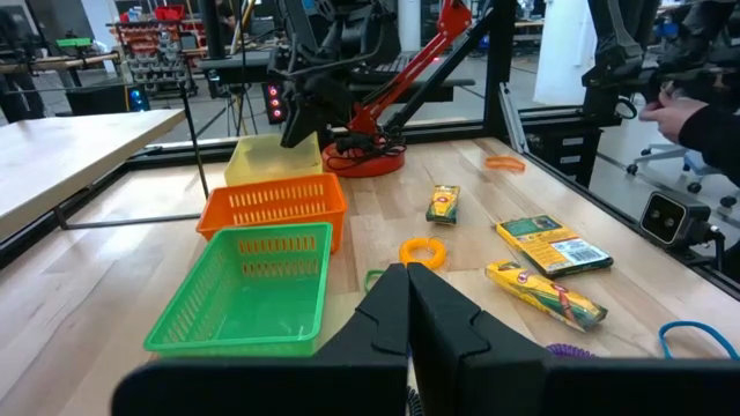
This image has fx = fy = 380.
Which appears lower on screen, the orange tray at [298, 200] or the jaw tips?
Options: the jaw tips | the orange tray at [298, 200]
the jaw tips
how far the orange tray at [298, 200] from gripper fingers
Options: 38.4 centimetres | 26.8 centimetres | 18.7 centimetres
38.4 centimetres
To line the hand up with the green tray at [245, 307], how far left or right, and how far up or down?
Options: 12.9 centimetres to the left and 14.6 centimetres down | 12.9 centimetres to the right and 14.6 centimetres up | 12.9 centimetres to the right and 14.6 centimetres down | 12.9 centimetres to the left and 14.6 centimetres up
12.9 centimetres to the left and 14.6 centimetres down
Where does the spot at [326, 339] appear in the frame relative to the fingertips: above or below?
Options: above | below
below
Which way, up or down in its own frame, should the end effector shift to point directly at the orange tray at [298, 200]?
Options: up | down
down
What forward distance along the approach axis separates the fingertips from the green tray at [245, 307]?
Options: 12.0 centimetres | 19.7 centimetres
19.7 centimetres
